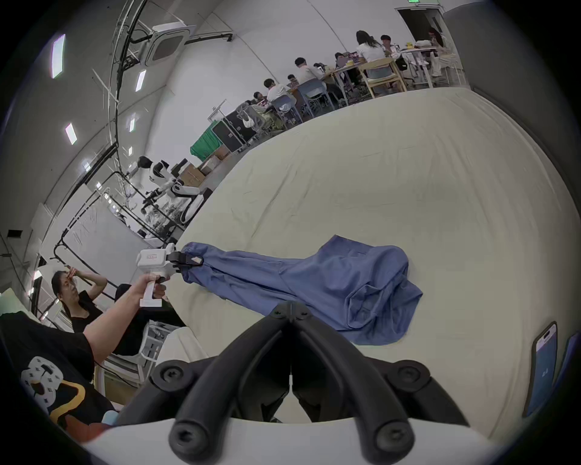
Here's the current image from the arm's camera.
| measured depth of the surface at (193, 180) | 614.7cm |
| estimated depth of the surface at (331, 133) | 73.8cm |
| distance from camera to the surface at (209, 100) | 553.4cm |
